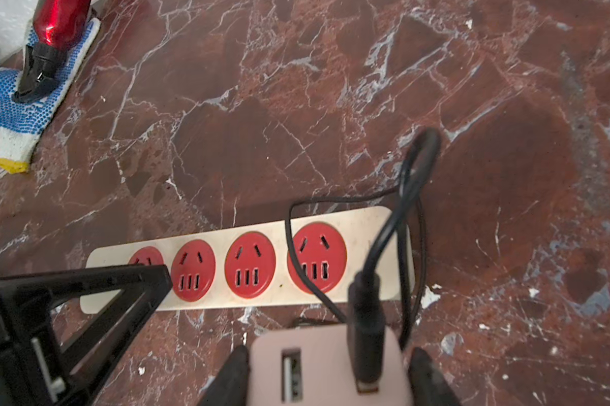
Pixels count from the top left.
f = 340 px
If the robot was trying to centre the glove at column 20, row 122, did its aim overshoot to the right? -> yes
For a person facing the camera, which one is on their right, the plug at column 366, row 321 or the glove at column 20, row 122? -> the glove
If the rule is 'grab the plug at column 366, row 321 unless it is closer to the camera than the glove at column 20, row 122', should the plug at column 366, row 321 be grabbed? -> no
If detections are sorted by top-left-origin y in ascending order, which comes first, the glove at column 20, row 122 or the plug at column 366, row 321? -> the glove
